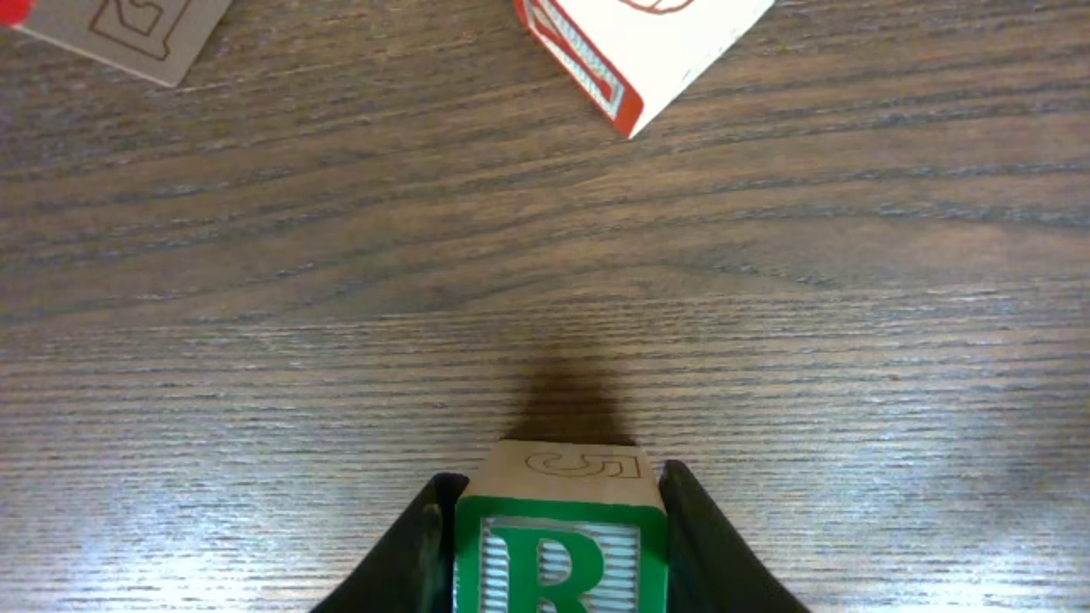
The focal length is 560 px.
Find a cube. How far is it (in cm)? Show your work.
Position in the image: (557, 513)
Opposite edges: (455, 527), (666, 527)
Apparent size = 666 - 455 = 211 px
True size: about 2.9 cm
Distance from the camera = focal length * true size / apparent size = 560 * 2.9 / 211 = 7.7 cm
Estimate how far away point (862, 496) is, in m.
0.107
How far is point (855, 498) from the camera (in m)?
0.107
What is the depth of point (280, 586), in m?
0.119
